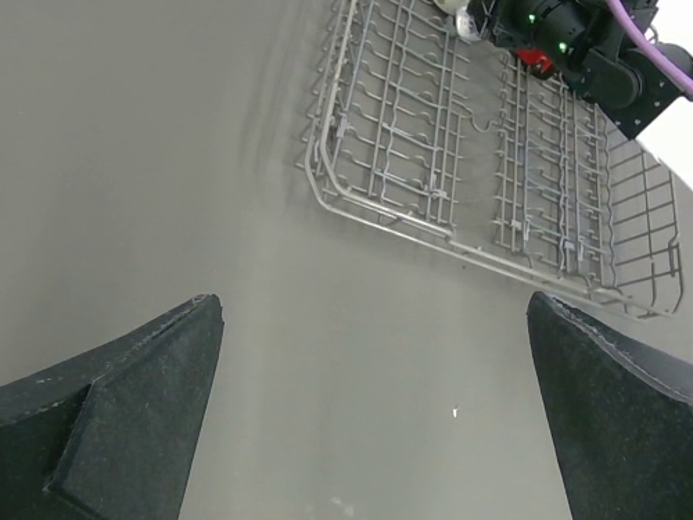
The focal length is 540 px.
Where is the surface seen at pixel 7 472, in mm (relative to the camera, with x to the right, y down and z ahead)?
(-41, 26, 68)

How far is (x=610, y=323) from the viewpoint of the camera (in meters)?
0.657

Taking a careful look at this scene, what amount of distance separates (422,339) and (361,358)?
2.78 inches

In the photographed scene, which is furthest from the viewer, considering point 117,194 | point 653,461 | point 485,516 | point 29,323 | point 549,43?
point 485,516

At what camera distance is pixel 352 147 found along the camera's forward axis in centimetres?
55.4

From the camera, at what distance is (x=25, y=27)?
45.0 cm

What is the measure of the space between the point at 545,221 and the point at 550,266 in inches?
2.28

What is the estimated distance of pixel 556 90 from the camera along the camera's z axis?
2.384 ft

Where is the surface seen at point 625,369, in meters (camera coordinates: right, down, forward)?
(0.047, 0.018, 0.090)

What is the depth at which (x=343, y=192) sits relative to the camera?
0.429 metres

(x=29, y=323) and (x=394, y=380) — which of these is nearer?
(x=29, y=323)

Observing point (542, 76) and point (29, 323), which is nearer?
point (29, 323)

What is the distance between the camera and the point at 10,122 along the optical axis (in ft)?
1.401

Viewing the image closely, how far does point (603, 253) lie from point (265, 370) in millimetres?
463

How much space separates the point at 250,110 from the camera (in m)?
0.520

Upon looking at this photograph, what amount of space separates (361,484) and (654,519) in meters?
0.423

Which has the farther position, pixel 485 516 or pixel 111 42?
pixel 485 516

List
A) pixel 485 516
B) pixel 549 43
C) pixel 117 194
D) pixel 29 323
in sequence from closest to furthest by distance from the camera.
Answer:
pixel 29 323 < pixel 117 194 < pixel 549 43 < pixel 485 516

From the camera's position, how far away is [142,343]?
0.357 ft

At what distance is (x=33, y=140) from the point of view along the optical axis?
1.415 feet

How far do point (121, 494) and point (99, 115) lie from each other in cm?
43.0

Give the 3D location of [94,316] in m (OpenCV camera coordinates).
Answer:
(-0.190, 0.043, 0.419)

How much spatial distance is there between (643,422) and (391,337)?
442 millimetres
